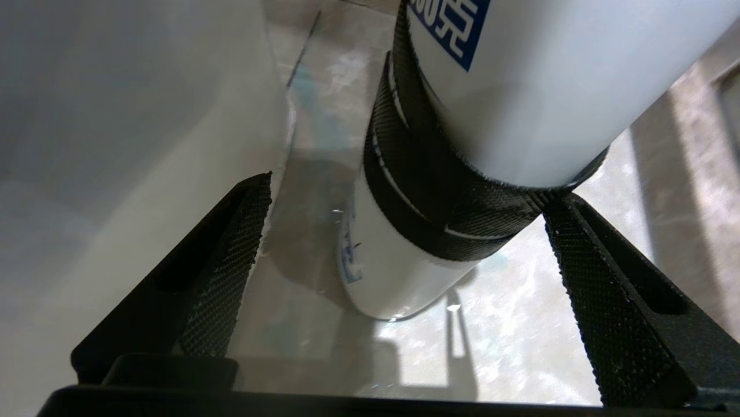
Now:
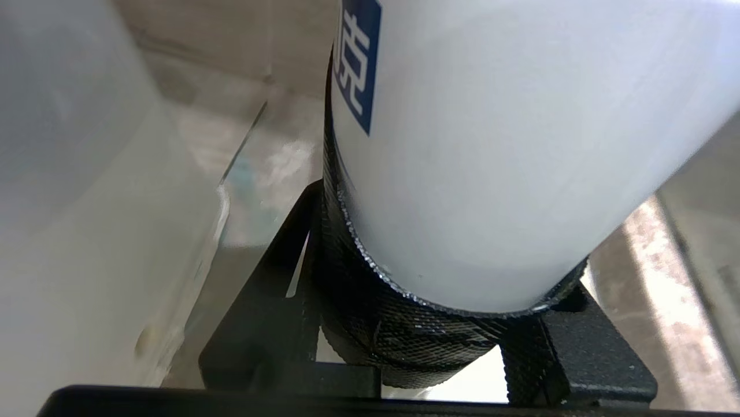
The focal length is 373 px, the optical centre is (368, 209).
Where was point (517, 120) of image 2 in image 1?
out of view
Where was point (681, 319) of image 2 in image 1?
[727, 221]
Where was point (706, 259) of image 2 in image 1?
out of view
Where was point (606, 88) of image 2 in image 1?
out of view
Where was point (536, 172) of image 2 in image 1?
out of view
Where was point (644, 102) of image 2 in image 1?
out of view
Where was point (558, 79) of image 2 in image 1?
out of view
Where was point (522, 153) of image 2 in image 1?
out of view
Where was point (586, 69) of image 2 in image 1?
out of view
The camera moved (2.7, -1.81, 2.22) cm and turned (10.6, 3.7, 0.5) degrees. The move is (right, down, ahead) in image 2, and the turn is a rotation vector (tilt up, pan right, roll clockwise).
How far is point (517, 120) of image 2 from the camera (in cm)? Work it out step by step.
Same point in image 1: out of view, so can't triangulate
Depth ≈ 4.6 cm
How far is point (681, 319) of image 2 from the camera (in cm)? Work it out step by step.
Same point in image 1: (727, 221)
Lens distortion: too large to triangulate
Depth ≈ 24.4 cm
